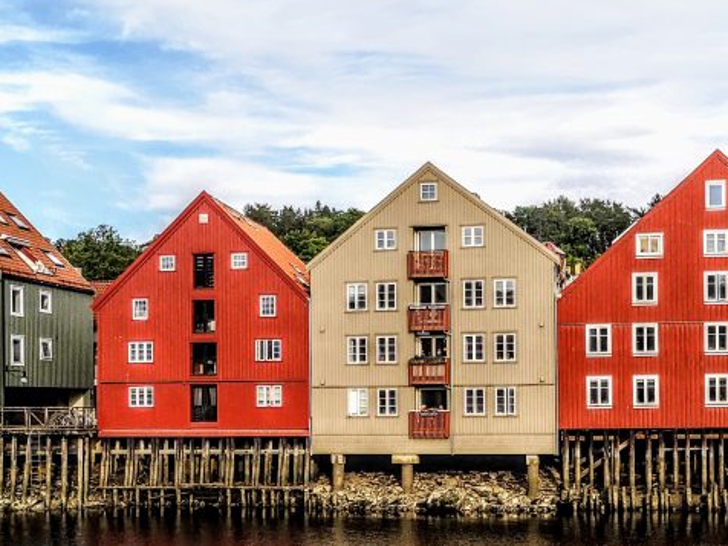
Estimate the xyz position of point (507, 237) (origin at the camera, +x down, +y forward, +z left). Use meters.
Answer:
(-1.36, 34.92, -5.76)

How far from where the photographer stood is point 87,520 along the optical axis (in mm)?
34270

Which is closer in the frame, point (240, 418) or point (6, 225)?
point (240, 418)

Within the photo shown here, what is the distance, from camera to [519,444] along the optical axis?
3360 cm

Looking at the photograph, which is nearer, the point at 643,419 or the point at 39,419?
the point at 643,419

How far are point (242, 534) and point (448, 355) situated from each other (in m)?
10.8

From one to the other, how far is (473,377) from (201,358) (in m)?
12.2

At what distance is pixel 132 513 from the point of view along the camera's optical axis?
117 feet

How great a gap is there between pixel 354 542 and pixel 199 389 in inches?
532

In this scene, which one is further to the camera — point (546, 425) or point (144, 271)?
point (144, 271)

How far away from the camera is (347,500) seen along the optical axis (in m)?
33.8

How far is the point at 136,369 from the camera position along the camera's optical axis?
3935 cm

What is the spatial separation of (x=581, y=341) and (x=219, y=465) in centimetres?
1617

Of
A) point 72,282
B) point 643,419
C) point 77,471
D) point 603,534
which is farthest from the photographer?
point 72,282

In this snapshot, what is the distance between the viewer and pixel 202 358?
39044mm

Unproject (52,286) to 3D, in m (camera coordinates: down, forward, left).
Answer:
(0.97, 47.67, 15.68)

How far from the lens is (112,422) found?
39.3 m

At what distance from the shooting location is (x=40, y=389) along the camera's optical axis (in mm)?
46292

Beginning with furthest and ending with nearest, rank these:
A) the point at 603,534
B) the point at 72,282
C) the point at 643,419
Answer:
the point at 72,282, the point at 643,419, the point at 603,534

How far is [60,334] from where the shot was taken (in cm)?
4803

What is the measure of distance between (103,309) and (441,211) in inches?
616

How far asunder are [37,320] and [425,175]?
72.9 ft

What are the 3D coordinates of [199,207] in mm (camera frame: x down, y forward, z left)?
(-2620, 39395, 6838)
